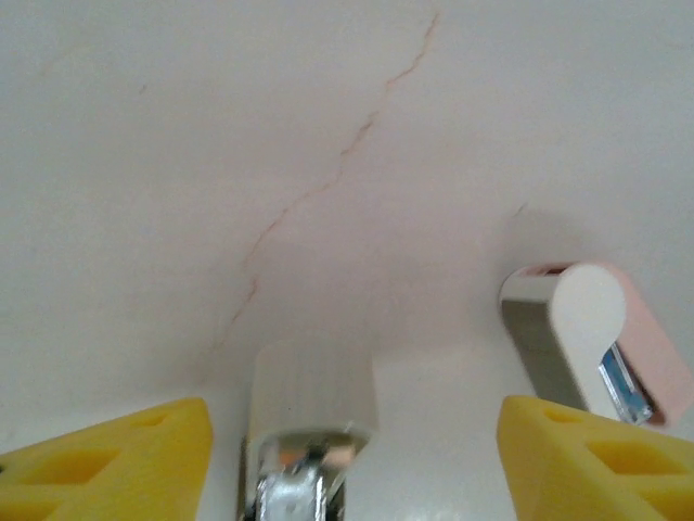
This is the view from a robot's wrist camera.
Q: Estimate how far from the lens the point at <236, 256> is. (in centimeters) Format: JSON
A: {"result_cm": 12.9}
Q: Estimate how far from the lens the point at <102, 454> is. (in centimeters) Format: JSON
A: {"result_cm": 7.1}
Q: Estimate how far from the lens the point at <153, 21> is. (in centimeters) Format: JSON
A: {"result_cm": 12.6}
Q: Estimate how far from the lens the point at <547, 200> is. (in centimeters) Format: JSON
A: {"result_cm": 15.1}
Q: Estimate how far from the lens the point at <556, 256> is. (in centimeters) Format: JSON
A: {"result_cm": 15.1}
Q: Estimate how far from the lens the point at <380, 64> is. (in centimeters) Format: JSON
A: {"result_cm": 14.0}
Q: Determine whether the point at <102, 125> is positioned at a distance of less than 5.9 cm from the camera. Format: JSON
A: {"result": false}
